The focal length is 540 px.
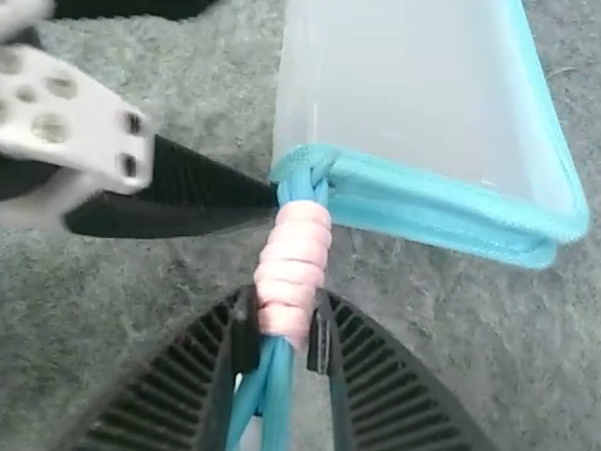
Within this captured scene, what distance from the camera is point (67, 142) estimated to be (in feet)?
0.38

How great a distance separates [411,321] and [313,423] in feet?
0.22

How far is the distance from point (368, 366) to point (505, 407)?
187 mm

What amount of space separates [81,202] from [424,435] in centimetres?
9.3

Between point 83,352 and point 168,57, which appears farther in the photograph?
point 168,57

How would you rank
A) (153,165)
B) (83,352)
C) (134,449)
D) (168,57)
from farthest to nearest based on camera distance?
(168,57)
(83,352)
(153,165)
(134,449)

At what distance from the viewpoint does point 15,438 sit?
0.23m

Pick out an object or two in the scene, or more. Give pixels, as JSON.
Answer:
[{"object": "pouch", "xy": [404, 64]}, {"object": "pink cord", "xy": [293, 248]}]

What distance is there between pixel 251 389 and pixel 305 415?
0.13 m

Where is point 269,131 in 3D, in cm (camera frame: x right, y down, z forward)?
(-1.6, -4.8, 27.6)

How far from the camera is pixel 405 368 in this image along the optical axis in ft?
0.34

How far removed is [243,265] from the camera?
26.1cm

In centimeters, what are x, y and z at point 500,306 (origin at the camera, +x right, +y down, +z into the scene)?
(10.1, 4.1, 27.1)

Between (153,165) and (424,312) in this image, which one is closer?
(153,165)

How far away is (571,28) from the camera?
31.0 cm

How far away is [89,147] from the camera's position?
120 millimetres

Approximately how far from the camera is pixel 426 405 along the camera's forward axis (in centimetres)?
9.4

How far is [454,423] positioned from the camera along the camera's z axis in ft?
0.29
